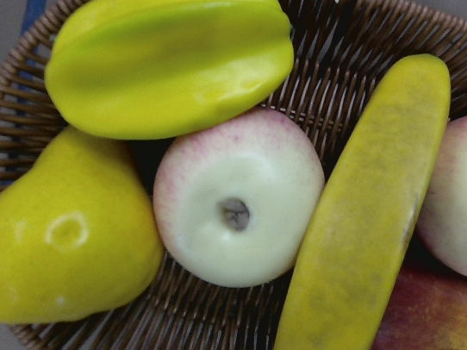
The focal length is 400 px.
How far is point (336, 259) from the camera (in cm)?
14.9
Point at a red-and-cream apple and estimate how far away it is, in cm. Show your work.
Position in the image: (238, 185)
Edge pixels: (160, 232), (323, 171)
Span in the image = √((323 - 160)² + (232 - 171)²) = 174 px
True span ≈ 7.2 cm
Distance from the camera = focal length × true span / span in the image = 400 × 7.2 / 174 = 16.6 cm
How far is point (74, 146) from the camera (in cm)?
17.1
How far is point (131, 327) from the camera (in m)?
0.212
